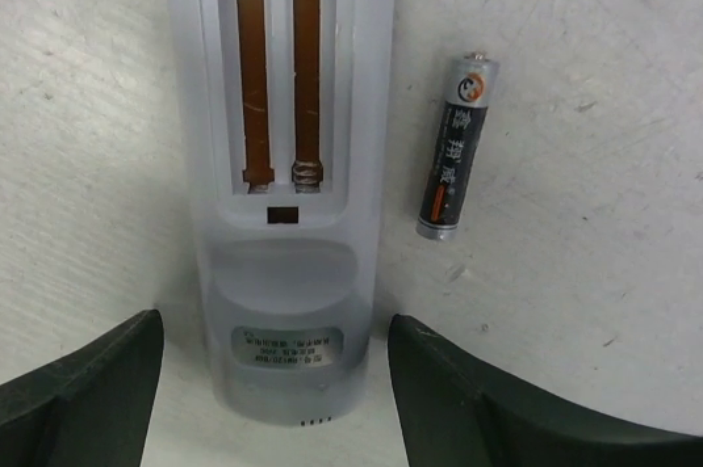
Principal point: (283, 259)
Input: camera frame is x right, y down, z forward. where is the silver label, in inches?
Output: [-0.2, 0.9, 5.0]
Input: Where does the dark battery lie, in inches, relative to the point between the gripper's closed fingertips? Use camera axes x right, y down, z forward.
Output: [1.7, -2.3, -1.5]
